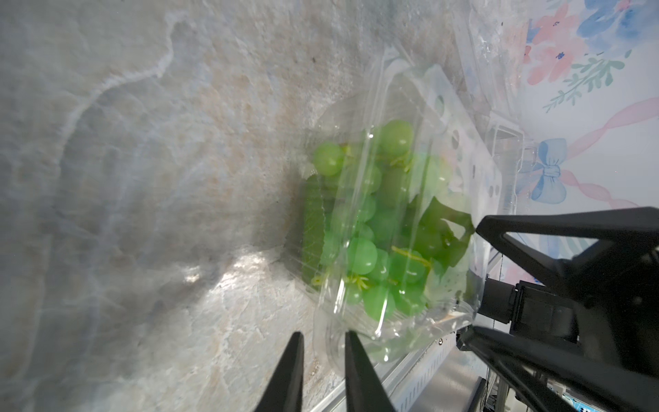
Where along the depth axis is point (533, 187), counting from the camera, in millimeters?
568 mm.
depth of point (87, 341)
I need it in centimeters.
8.6 cm.
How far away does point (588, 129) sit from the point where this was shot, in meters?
0.495 m.
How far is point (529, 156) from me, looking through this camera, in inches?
22.3 in.
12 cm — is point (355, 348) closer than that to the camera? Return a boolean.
True
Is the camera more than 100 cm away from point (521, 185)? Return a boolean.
False
